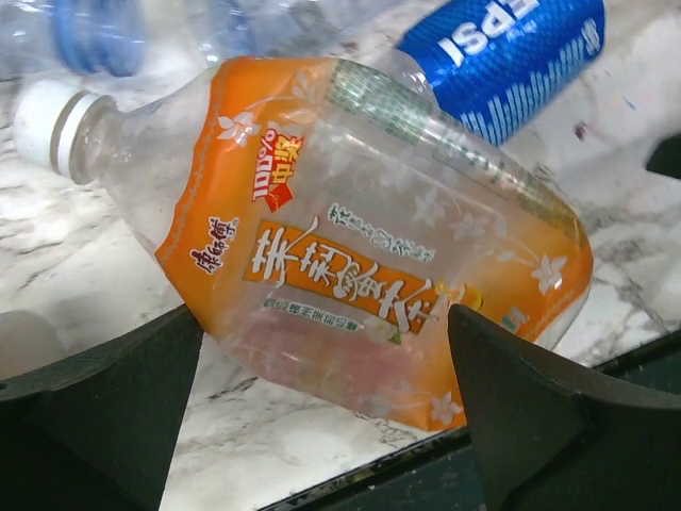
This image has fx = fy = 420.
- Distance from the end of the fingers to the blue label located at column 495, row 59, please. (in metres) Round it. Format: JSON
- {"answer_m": 0.12}
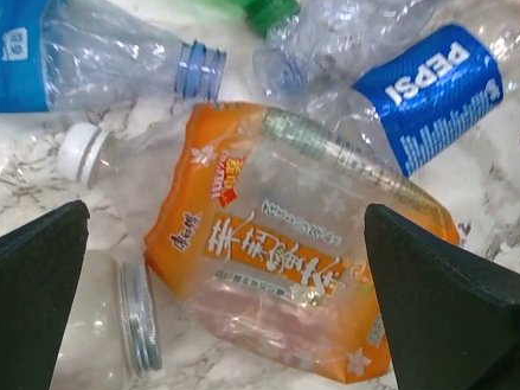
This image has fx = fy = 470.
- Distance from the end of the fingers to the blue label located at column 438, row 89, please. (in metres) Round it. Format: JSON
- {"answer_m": 0.17}
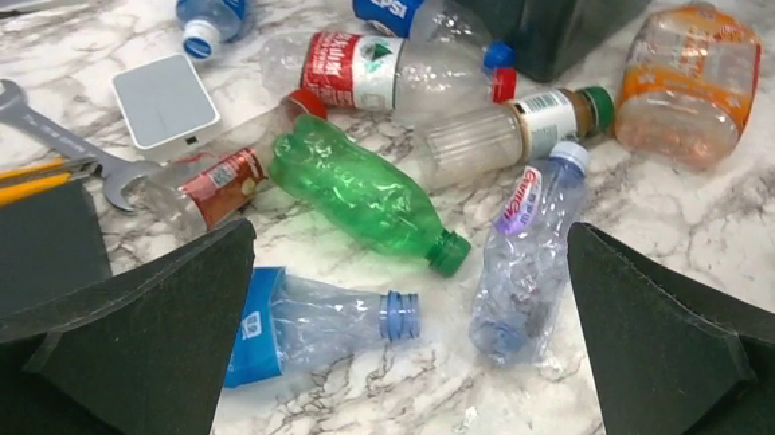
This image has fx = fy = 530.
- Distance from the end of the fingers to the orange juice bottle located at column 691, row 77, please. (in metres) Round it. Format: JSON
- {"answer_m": 0.37}
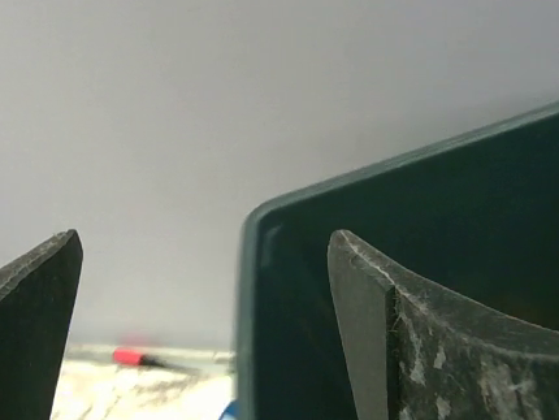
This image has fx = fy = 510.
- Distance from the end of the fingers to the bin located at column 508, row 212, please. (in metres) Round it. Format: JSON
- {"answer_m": 0.29}
